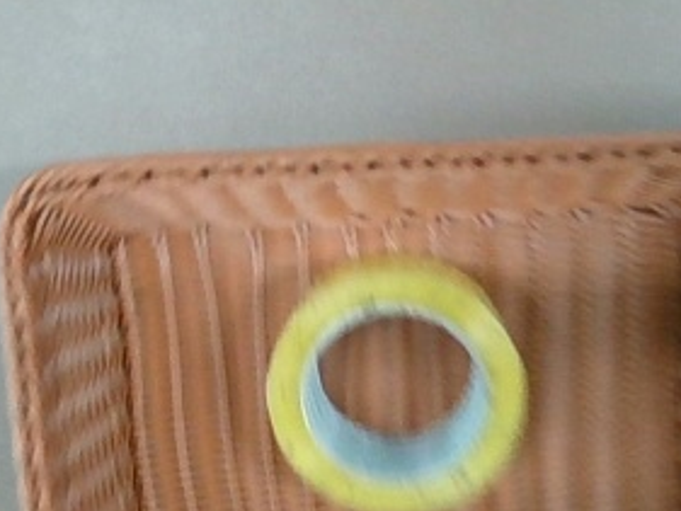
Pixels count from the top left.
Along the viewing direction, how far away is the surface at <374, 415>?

46.9 cm or so.

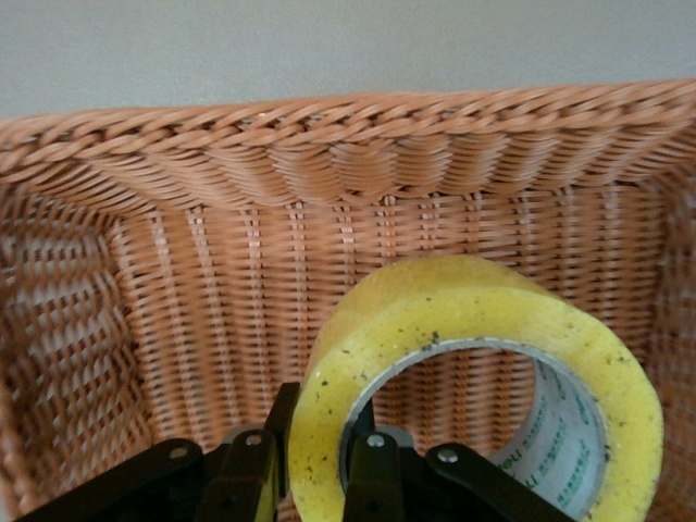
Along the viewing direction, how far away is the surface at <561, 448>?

14.6 cm or so.

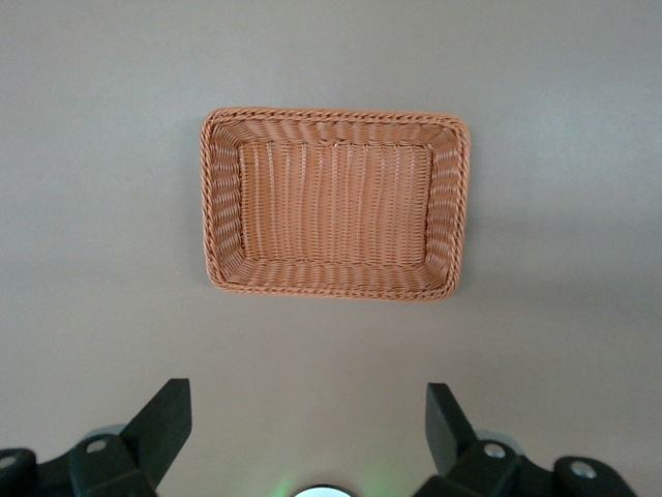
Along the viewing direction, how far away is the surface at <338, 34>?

53.8 cm or so.

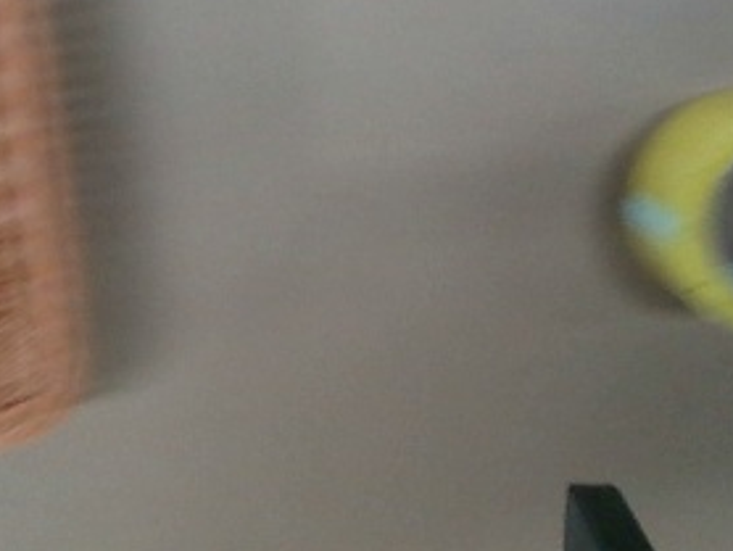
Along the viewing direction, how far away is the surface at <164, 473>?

52.4 cm or so.

